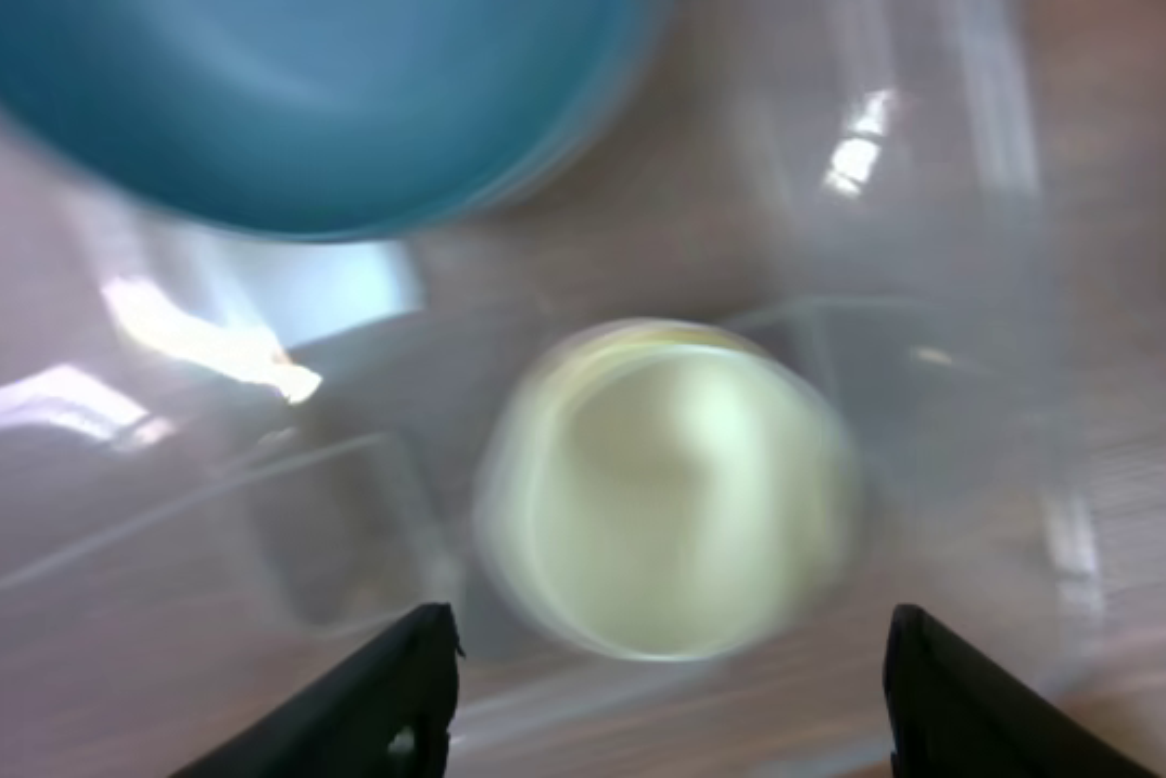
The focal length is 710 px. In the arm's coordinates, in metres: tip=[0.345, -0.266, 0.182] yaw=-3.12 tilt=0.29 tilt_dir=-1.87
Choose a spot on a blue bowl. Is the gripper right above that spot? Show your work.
Blue bowl: at (306, 118)
Where the gripper would land: (644, 482)
Gap right in the image ≈ -0.109 m
Gap up in the image ≈ 0.095 m
Image right, in the arm's axes = (cos(yaw), sin(yaw)) = (cos(-3.12), sin(-3.12)) = (-1.000, -0.022)
Image up, in the arm's axes = (-sin(yaw), cos(yaw)) = (0.022, -1.000)
Move = gap right × image right + gap up × image up = -0.109 × (-1.000, -0.022) + 0.095 × (0.022, -1.000) = (0.111, -0.093) m
Goal = tip + move = (0.345, -0.266) + (0.111, -0.093) = (0.456, -0.359) m
Distance to move = √(0.111² + (-0.093)²) = 0.145 m
Lined up (within 0.02 m)? 0.145 ≥ 0.02, so no
